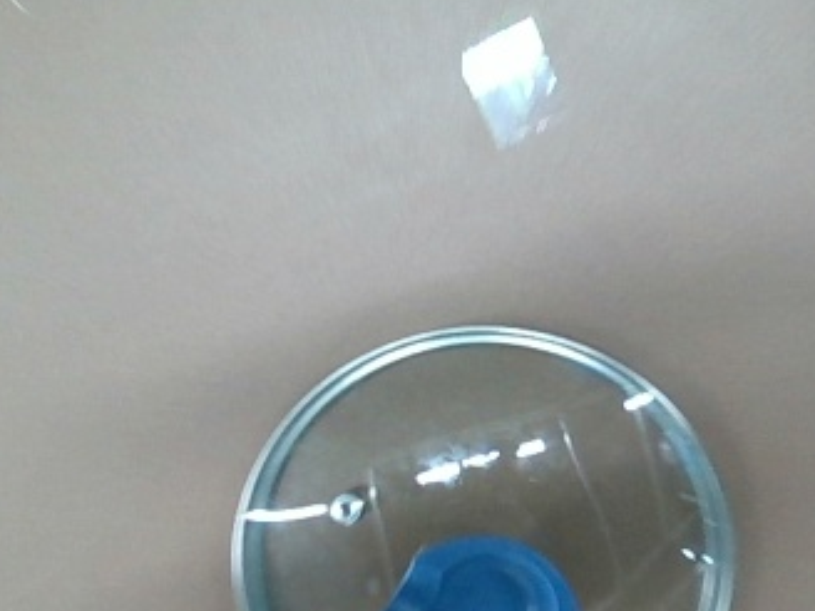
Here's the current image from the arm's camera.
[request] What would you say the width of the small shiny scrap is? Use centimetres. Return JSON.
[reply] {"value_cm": 2.6}
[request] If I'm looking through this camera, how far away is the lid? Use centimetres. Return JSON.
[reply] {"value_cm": 30.3}
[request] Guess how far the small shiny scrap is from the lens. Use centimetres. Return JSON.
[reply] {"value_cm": 30.4}
